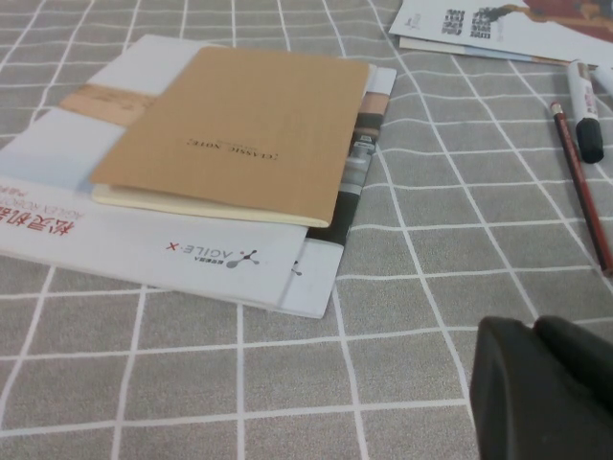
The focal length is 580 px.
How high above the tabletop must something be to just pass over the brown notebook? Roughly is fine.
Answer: Its top is 2 centimetres up.
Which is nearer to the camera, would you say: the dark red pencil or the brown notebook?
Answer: Closer: the dark red pencil
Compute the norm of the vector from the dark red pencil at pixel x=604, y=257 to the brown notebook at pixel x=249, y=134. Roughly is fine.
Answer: That's roughly 22 centimetres.
